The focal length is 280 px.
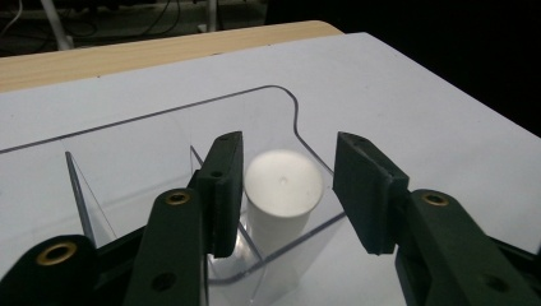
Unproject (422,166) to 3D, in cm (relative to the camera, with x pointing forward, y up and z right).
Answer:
(25.4, -1.2, 14.0)

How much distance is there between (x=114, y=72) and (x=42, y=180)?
0.844 feet

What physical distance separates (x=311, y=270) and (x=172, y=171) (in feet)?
0.35

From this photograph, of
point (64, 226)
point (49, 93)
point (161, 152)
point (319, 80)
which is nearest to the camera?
point (161, 152)

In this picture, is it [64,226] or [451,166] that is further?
[451,166]

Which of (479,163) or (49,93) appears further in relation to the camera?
(479,163)

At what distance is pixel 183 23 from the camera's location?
170.1cm

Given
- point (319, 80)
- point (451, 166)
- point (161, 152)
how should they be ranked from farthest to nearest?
1. point (319, 80)
2. point (451, 166)
3. point (161, 152)

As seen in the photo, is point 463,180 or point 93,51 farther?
point 93,51

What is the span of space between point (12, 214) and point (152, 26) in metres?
1.74

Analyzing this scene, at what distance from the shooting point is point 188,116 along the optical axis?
10.9cm

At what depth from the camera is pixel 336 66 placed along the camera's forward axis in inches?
13.88

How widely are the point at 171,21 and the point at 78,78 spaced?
164.7 centimetres

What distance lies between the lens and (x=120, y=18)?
5.331ft

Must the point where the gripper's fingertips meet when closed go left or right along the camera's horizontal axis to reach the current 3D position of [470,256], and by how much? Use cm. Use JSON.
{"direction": "right", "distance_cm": 1.9}

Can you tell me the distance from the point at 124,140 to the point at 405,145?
0.822 feet

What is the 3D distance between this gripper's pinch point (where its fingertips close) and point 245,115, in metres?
0.03

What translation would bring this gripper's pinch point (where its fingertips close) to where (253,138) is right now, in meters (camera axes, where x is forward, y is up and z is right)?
(0.018, 0.009, -0.018)

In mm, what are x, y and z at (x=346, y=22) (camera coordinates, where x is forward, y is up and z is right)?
(977, 464, 268)

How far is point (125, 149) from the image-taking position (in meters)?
0.10

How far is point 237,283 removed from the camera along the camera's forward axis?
82 mm

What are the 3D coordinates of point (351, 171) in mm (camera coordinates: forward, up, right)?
(76, -5, 22)

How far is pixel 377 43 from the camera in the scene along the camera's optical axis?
0.43 metres

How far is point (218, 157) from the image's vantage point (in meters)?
0.07

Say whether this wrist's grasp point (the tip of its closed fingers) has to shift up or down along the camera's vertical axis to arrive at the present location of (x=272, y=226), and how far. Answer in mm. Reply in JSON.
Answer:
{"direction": "down", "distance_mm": 23}

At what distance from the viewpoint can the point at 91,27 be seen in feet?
4.94

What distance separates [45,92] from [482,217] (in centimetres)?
38.4
